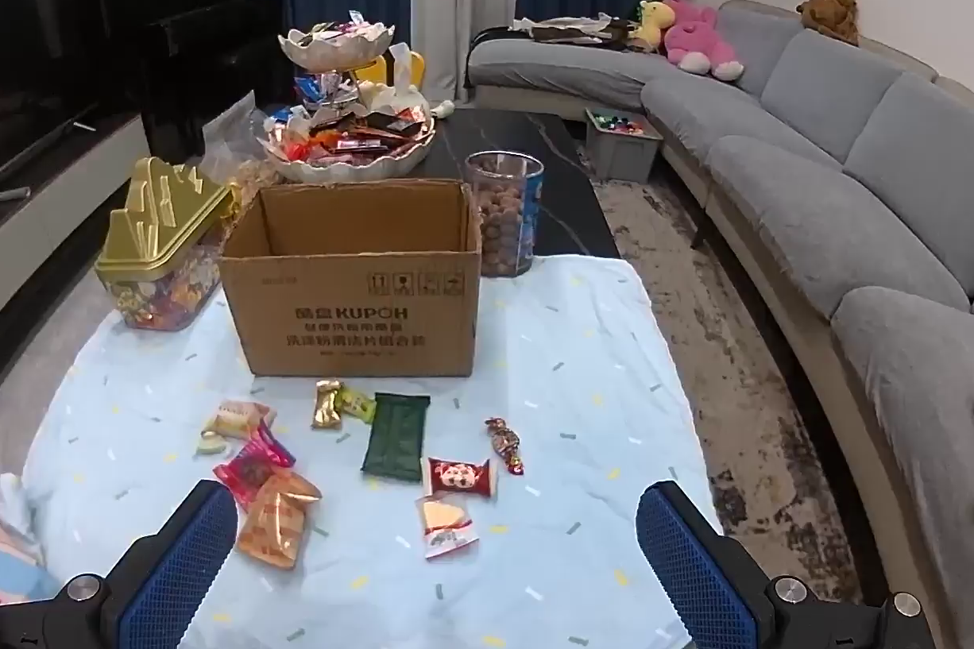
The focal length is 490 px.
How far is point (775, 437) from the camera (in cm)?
88.9
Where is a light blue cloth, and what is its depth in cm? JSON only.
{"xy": [550, 613], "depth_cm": 31.9}
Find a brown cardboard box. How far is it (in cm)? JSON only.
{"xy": [339, 280], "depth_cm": 41.0}
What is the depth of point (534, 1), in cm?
221.0
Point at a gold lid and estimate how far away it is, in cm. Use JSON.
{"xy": [171, 201], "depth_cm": 52.3}
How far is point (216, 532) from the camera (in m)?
0.095
